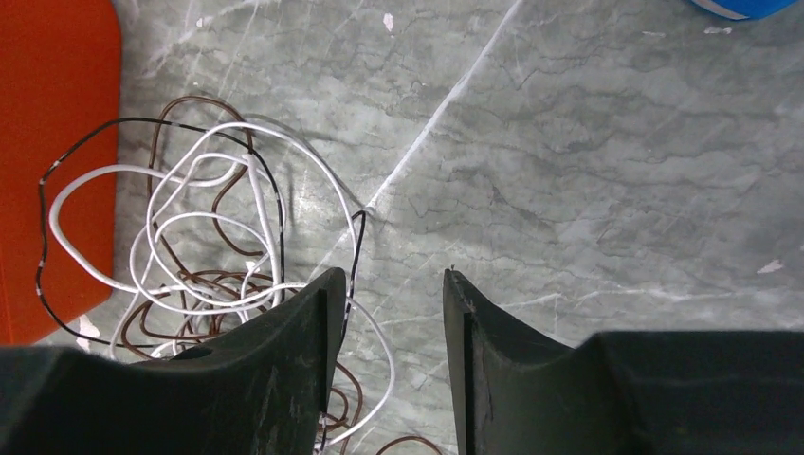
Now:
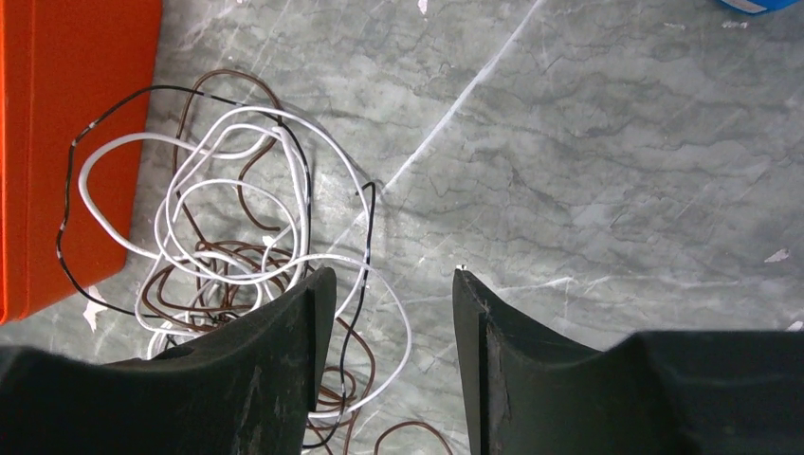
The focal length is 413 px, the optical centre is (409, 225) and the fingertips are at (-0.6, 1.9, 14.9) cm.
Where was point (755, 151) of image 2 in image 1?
[743, 161]
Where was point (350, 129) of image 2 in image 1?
[323, 152]
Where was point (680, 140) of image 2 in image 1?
[665, 153]
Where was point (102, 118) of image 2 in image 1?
[70, 154]
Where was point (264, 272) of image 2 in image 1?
[244, 299]
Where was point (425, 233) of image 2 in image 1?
[408, 254]
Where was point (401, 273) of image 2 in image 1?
[387, 294]
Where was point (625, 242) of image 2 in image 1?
[613, 257]
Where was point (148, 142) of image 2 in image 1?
[121, 173]
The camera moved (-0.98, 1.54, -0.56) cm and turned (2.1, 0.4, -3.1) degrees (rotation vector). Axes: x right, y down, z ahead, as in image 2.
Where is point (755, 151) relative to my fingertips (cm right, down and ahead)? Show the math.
In image 1: (743, 161)
Lens distortion: small
Without the rotation = (743, 161) rotated by (-2.1, -0.4, 3.1) degrees = (739, 195)
Shift in y = 195 - 151 = 44 px
Pixels from centre = 195 - 225 = -30 px
Depth = (focal length * move down - pixels from centre * move ahead) / shift = (413 * 1.54 - (-30) * (-0.56)) / 44 = (636.02 - 16.8) / 44 = 619.22 / 44 = 14.1 cm
Right of the camera ≈ 12.0 cm
Down from the camera ≈ -2.6 cm
Offset = (right, down, depth) - fingertips = (12.0, -2.6, 14.1) - (-0.6, 1.9, 14.9) = (12.6, -4.5, -0.8) cm
Would the fingertips close on that exact spot? no
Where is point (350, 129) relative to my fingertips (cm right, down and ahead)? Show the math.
In image 1: (323, 152)
Lens distortion: small
Without the rotation = (323, 152) rotated by (-2.1, -0.4, 3.1) degrees = (324, 163)
Shift in y = 163 - 129 = 34 px
Pixels from centre = 163 - 225 = -62 px
Depth = (focal length * move down - pixels from centre * move ahead) / shift = (413 * 1.54 - (-62) * (-0.56)) / 34 = (636.02 - 34.72) / 34 = 601.3 / 34 = 17.7 cm
Right of the camera = (x - centre x) * depth / focal length = (350 - 409) * 17.7 / 413 = -2.5 cm
Down from the camera = (y - centre y) * depth / focal length = (129 - 225) * 17.7 / 413 = -4.1 cm
Offset = (right, down, depth) - fingertips = (-2.5, -4.1, 17.7) - (-0.6, 1.9, 14.9) = (-1.9, -6.0, 2.8) cm
Would the fingertips close on that exact spot? no
